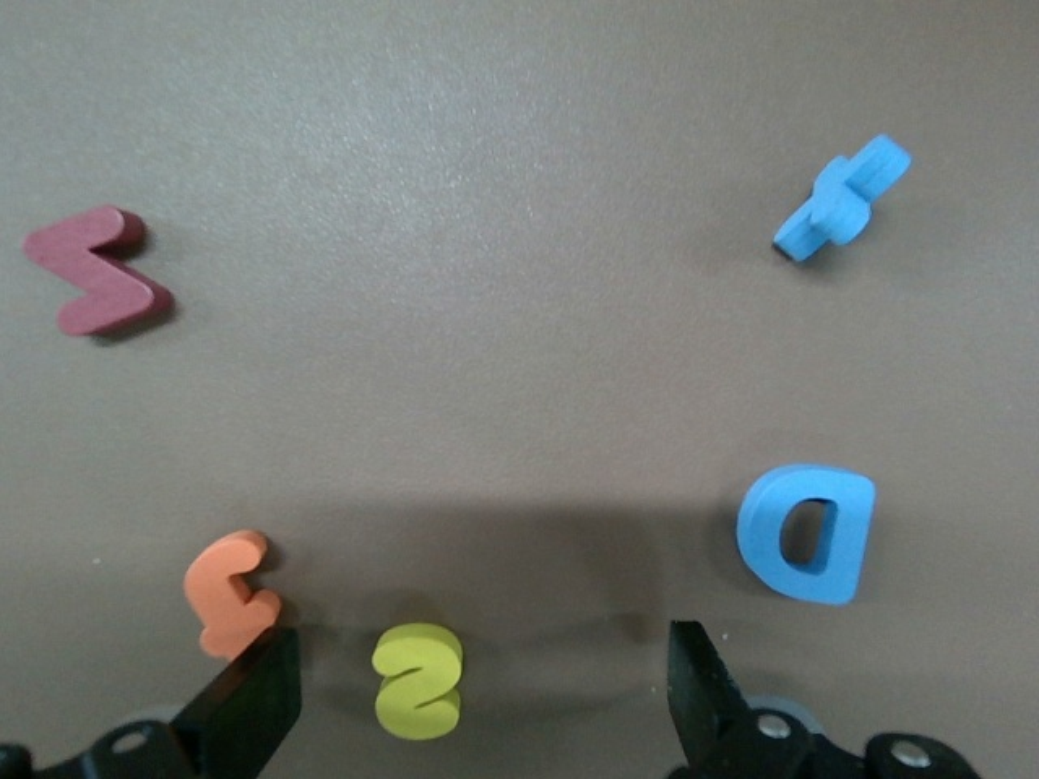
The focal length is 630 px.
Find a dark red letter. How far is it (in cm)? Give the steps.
Pixel: (98, 273)
Opposite edges: (75, 214), (119, 329)
Apparent size = √((119 − 75)² + (329 − 214)²) = 123 px
Actual size ≈ 2.6 cm
Depth = focal length × actual size ÷ apparent size = 630 × 2.6 ÷ 123 = 13.3 cm
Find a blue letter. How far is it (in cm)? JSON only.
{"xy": [841, 198], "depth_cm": 12.5}
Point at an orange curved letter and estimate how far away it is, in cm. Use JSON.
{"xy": [231, 593], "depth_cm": 14.1}
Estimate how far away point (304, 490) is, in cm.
14.8
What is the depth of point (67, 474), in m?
0.15
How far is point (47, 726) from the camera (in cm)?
15.0
